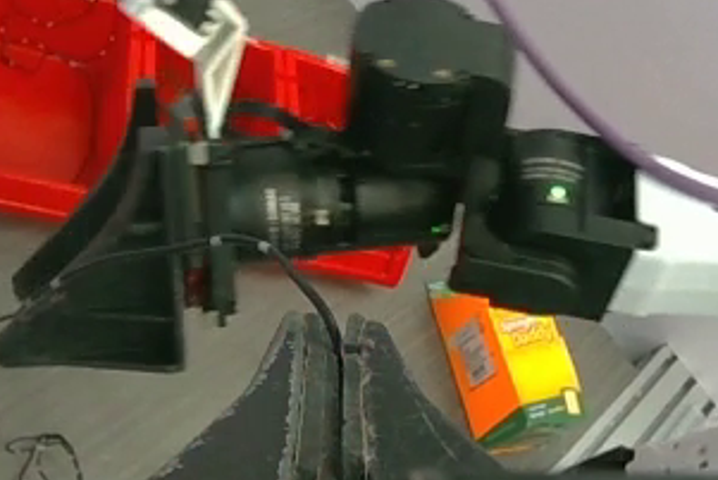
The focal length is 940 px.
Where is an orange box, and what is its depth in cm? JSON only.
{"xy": [511, 361], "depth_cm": 74.9}
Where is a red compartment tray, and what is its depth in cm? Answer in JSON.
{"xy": [51, 58], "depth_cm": 74.0}
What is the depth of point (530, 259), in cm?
41.1
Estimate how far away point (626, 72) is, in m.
0.879
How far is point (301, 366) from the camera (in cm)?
11.5
